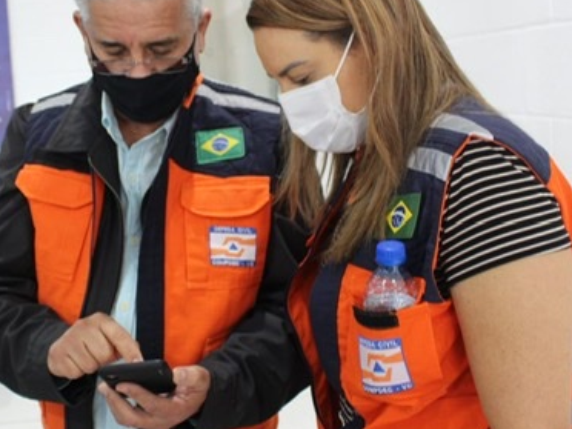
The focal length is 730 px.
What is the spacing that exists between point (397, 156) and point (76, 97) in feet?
2.02

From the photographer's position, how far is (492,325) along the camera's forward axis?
903 mm

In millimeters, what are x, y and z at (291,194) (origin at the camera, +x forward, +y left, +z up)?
(1248, -8, 34)

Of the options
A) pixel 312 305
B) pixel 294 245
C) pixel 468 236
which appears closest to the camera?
pixel 468 236

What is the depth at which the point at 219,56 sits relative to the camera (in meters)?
4.02

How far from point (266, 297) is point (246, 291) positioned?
0.05 m

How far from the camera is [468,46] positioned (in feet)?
7.09

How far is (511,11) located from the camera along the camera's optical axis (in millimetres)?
1930

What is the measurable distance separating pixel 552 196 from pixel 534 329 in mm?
160

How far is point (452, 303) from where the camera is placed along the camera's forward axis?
95 cm

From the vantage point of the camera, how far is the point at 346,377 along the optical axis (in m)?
1.07

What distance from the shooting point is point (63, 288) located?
1.23 m

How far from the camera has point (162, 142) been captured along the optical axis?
1.28 m

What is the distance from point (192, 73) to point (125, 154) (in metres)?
0.19

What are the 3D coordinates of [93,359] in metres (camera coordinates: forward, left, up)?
(1.09, 0.29, -0.22)

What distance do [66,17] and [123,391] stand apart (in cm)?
331

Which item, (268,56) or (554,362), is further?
(268,56)

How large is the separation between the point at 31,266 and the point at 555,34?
130 cm

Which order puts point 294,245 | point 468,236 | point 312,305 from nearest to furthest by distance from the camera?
1. point 468,236
2. point 312,305
3. point 294,245

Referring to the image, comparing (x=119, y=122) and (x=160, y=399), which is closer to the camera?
(x=160, y=399)

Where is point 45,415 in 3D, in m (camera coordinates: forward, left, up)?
(1.31, 0.44, -0.37)

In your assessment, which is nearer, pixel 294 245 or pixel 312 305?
pixel 312 305

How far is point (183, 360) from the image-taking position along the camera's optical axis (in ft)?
4.01
